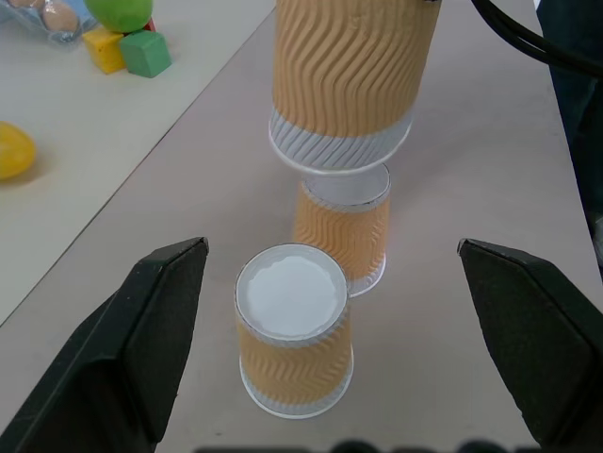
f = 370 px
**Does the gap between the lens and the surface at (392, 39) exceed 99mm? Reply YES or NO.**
YES.

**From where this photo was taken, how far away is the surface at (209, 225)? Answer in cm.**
30.5cm.

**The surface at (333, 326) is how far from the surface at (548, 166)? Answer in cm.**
29.3cm.

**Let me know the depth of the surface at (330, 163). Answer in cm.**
16.1cm.

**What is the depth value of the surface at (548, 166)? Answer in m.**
0.337m.

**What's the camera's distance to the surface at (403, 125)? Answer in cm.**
16.2cm.

